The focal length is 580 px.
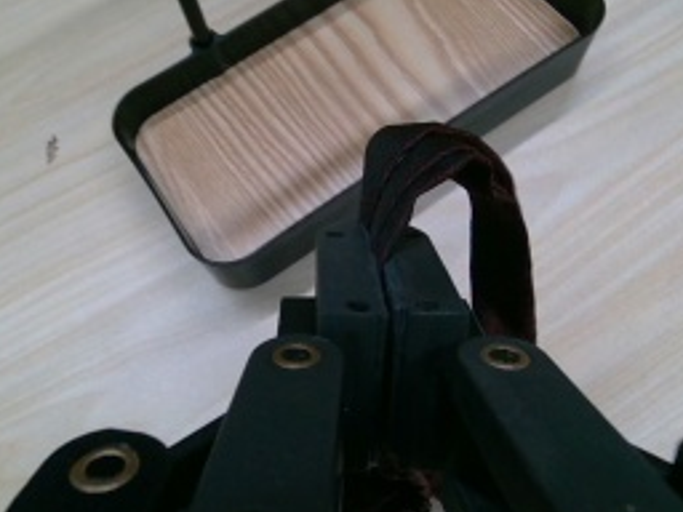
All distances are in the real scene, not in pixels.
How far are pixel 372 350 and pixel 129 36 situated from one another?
277mm

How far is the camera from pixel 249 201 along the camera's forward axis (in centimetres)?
24.7

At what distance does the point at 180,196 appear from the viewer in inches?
9.86

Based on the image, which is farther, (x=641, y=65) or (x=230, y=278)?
(x=641, y=65)

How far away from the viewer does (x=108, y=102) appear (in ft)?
0.940

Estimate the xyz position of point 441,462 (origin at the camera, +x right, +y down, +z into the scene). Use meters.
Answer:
(0.015, 0.031, 0.086)

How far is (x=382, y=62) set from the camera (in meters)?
0.268

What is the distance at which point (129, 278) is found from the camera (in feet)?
0.814

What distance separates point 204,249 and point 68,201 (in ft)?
0.256

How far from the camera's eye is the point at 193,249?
222 mm

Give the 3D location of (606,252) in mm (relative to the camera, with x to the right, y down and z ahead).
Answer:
(106, -1, 234)

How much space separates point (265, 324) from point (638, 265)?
0.494 ft

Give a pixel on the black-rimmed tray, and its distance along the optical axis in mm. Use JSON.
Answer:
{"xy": [204, 236], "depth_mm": 242}

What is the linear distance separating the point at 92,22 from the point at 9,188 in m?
0.102

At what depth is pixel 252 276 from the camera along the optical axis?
0.230 meters

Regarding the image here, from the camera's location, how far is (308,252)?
243 millimetres

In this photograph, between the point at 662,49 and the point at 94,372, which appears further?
the point at 662,49
